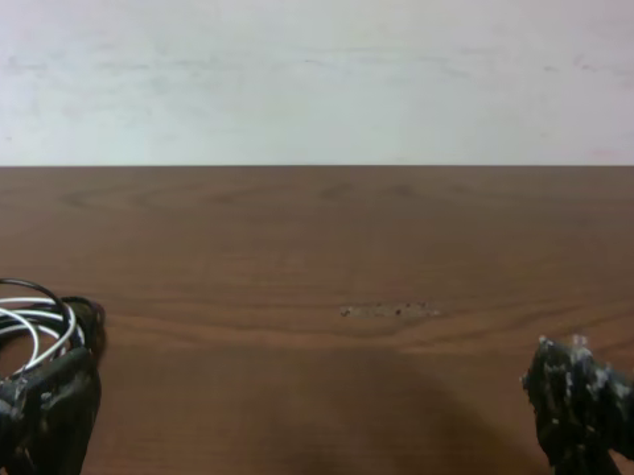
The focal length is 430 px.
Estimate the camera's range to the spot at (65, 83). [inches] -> 21.8
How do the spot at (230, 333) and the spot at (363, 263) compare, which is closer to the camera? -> spot at (230, 333)
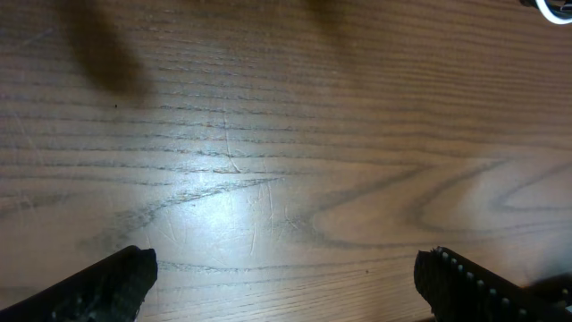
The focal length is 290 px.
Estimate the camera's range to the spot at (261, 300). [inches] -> 8.5
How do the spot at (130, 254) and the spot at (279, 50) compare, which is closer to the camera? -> spot at (130, 254)
